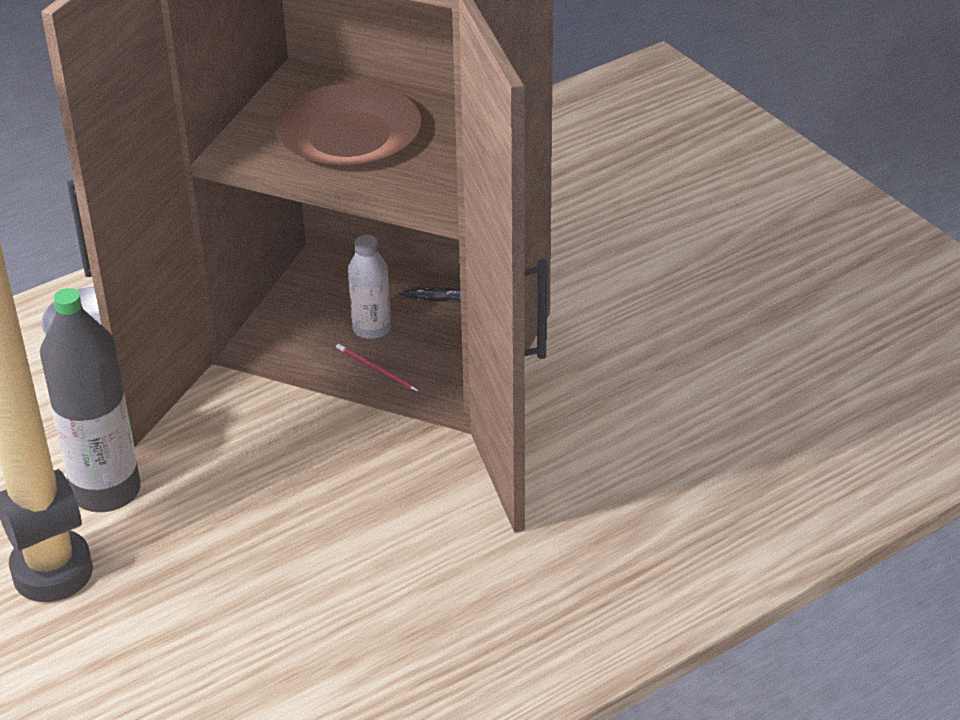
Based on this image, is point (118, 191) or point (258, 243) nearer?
point (118, 191)

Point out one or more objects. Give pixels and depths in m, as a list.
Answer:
- marker [434,294]: 2.626 m
- pen [376,367]: 2.524 m

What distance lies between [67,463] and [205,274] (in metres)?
0.314

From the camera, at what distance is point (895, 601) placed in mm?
3245

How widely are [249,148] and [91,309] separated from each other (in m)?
0.421

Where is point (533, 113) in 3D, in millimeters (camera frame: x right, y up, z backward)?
(66, 306, -2350)

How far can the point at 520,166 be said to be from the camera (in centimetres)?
196.4

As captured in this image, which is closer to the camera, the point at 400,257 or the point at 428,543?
the point at 428,543

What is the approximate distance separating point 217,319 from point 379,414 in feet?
0.837

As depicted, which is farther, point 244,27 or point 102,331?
point 244,27

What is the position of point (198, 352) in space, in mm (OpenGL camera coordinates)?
(-375, 10, -2521)

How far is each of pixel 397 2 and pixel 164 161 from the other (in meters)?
0.365

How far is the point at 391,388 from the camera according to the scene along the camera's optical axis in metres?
2.501

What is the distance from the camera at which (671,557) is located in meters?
2.285

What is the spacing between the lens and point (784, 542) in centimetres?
230.0

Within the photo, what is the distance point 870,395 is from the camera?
2.499 meters

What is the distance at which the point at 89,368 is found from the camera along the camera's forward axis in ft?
7.251

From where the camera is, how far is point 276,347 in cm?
256.8
